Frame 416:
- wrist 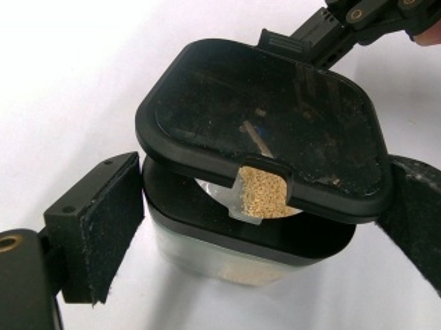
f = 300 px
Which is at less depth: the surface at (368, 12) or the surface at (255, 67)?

the surface at (255, 67)

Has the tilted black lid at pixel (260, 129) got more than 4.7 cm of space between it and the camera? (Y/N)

Y

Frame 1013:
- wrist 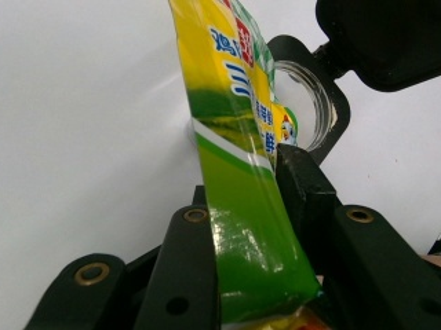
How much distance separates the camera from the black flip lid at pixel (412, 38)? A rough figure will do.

15 cm

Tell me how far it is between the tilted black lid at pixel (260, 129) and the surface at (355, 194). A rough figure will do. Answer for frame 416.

3 cm

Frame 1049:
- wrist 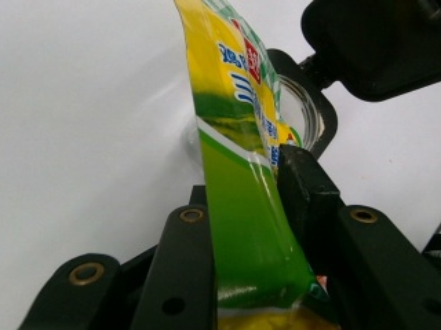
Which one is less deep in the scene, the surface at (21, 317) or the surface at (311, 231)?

the surface at (311, 231)

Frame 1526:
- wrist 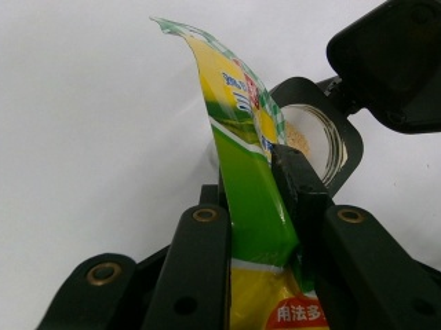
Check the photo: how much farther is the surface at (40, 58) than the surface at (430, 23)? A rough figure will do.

11 cm

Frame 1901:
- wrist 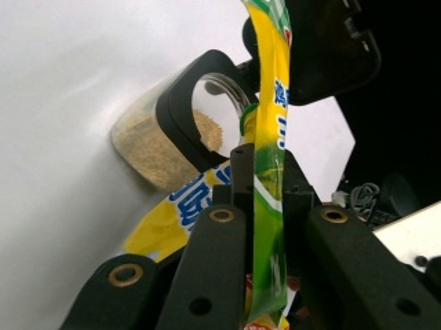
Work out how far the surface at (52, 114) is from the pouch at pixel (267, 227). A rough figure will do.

18 cm

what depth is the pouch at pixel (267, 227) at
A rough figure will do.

8 cm

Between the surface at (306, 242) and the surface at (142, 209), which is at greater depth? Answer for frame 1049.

the surface at (142, 209)

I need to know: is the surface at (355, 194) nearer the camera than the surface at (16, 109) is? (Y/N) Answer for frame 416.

Y

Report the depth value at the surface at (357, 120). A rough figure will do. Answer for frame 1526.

28 cm

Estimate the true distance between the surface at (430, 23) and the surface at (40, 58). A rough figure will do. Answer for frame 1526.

24 cm

